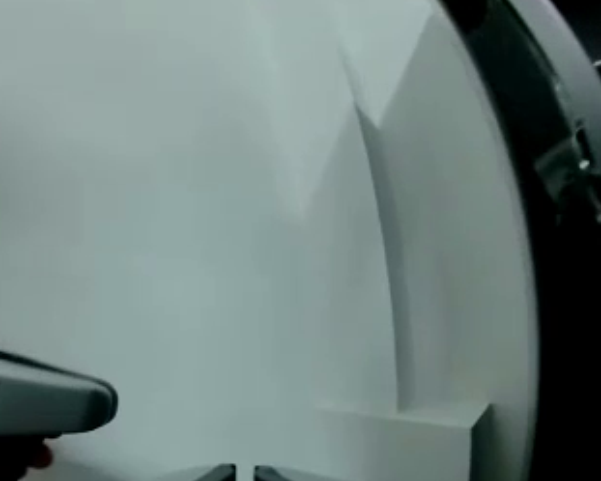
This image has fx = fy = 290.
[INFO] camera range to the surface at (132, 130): 0.367 meters
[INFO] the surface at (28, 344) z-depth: 0.197 meters
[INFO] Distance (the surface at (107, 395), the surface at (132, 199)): 0.288 meters
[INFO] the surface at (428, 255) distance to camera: 0.446 meters
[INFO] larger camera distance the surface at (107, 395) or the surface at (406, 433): the surface at (406, 433)
